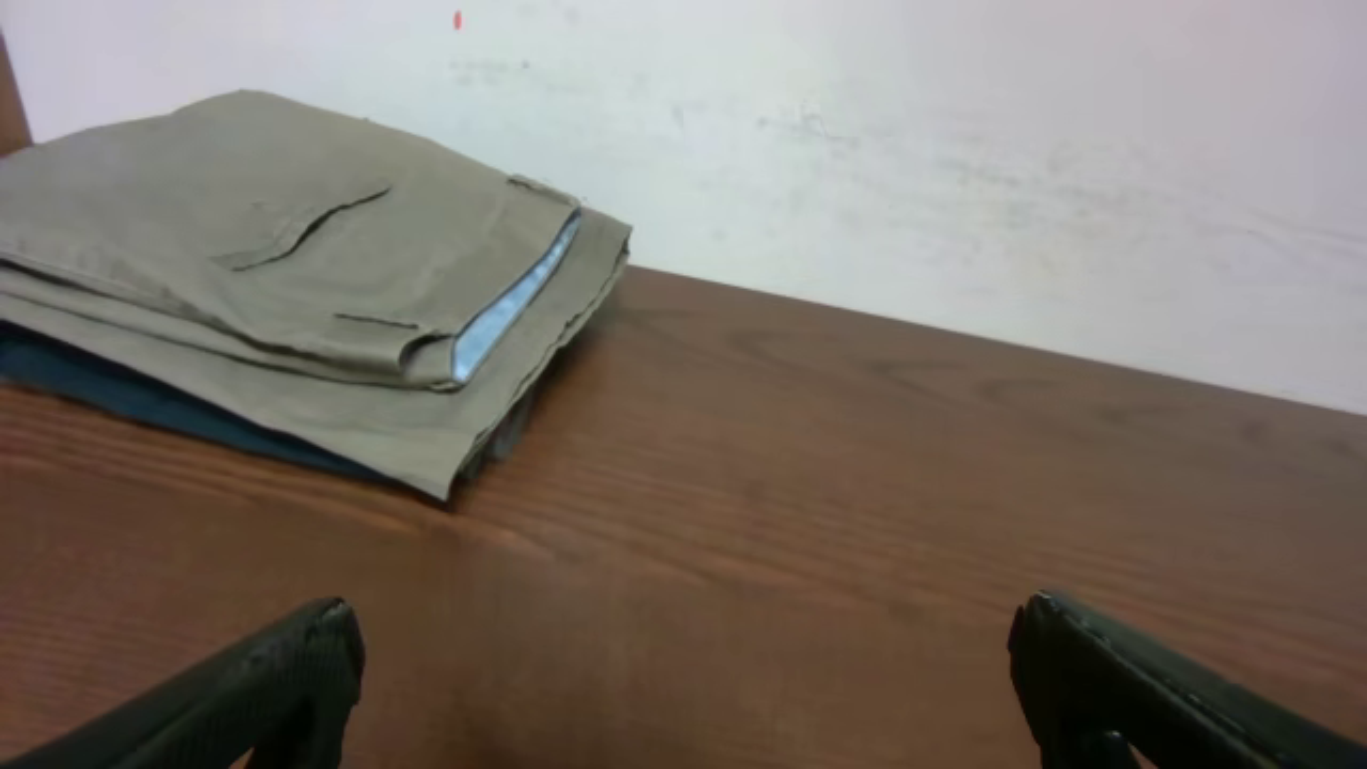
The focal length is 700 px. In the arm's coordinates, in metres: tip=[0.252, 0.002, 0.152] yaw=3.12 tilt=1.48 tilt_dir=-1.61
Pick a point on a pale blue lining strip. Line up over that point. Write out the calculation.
Pale blue lining strip: at (507, 304)
Going straight down, the gripper lands: below the image
Offset right in the image ≈ -0.080 m
Offset up in the image ≈ 0.283 m
Image right, in the arm's axes = (cos(yaw), sin(yaw)) = (cos(3.12), sin(3.12)) = (-1.000, 0.022)
Image up, in the arm's axes = (-sin(yaw), cos(yaw)) = (-0.022, -1.000)
Move = offset right × image right + offset up × image up = -0.080 × (-1.000, 0.022) + 0.283 × (-0.022, -1.000) = (0.074, -0.285) m
New position = tip + move = (0.252, 0.002) + (0.074, -0.285) = (0.326, -0.283) m
Distance to move = √(0.074² + (-0.285)²) = 0.294 m
Lined up before the move (within 0.02 m)? 0.294 ≥ 0.02, so no
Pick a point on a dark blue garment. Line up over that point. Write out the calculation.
Dark blue garment: at (129, 385)
Going straight down, the gripper lands: below the image
Offset right in the image ≈ -0.235 m
Offset up in the image ≈ 0.207 m
Image right, in the arm's axes = (cos(yaw), sin(yaw)) = (cos(3.12), sin(3.12)) = (-1.000, 0.022)
Image up, in the arm's axes = (-sin(yaw), cos(yaw)) = (-0.022, -1.000)
Move = offset right × image right + offset up × image up = -0.235 × (-1.000, 0.022) + 0.207 × (-0.022, -1.000) = (0.230, -0.212) m
New position = tip + move = (0.252, 0.002) + (0.230, -0.212) = (0.482, -0.210) m
Distance to move = √(0.230² + (-0.212)²) = 0.313 m
Lined up before the move (within 0.02 m)? 0.313 ≥ 0.02, so no
